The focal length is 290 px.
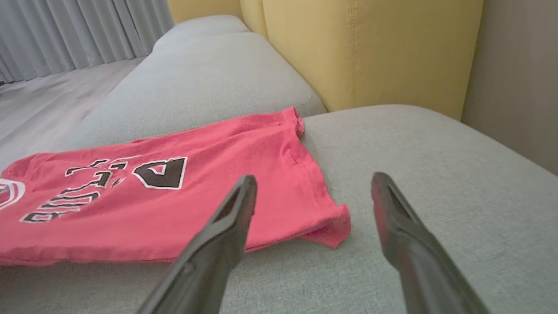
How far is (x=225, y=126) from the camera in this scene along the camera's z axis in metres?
0.399

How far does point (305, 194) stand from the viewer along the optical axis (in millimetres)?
256

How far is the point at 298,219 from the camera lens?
0.745ft

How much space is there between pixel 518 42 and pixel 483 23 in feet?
0.275

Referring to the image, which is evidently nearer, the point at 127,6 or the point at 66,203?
the point at 66,203

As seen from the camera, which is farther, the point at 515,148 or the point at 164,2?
the point at 164,2

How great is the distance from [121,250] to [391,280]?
19.2 cm

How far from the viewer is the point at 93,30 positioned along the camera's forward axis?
314.3cm

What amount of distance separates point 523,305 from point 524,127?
0.509 meters

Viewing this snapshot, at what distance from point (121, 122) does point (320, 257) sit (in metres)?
0.546

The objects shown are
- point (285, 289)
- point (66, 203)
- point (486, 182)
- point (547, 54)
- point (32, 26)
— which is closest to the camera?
point (285, 289)

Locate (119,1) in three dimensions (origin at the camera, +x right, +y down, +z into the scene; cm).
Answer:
(-162.7, -159.6, 307.4)

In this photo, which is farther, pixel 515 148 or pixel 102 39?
pixel 102 39

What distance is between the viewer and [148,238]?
22.6cm

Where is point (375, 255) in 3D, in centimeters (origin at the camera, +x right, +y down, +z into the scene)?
(7.2, 7.3, 20.4)

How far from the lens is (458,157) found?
298mm

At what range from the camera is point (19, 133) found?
1754 mm

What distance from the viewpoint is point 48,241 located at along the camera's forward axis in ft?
0.737

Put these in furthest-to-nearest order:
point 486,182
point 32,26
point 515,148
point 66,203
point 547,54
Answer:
point 32,26 → point 515,148 → point 547,54 → point 66,203 → point 486,182

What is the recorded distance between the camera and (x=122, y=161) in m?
0.372

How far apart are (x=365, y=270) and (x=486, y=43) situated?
1.943 ft

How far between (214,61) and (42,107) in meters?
1.956

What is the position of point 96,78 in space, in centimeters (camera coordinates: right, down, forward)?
(-160.1, -68.8, 267.2)
